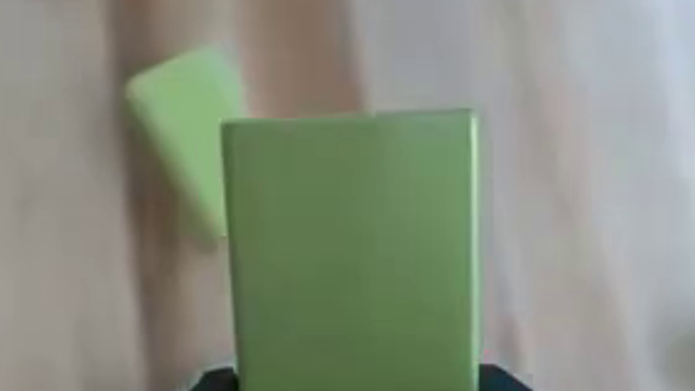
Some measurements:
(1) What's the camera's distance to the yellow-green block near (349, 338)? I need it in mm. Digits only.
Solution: 92
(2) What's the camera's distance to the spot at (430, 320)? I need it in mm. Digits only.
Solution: 92
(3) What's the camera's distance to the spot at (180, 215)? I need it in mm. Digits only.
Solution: 261
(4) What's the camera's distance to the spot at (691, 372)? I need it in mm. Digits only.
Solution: 319
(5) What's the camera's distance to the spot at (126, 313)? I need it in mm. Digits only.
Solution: 247
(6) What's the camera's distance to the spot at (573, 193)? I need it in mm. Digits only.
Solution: 318
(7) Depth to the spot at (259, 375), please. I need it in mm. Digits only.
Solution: 91
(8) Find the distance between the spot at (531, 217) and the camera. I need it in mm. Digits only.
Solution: 309
